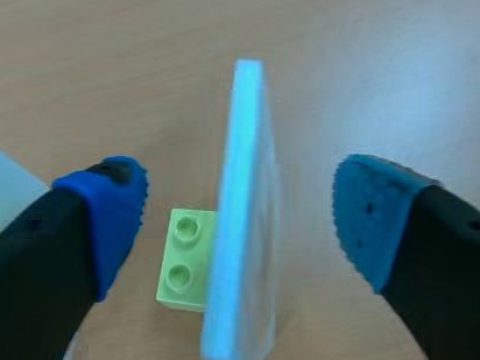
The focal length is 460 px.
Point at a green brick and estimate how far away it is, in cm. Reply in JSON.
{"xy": [186, 259], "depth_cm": 15.9}
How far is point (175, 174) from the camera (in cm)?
17.8
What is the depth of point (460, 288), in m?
0.088
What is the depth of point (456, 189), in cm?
16.2
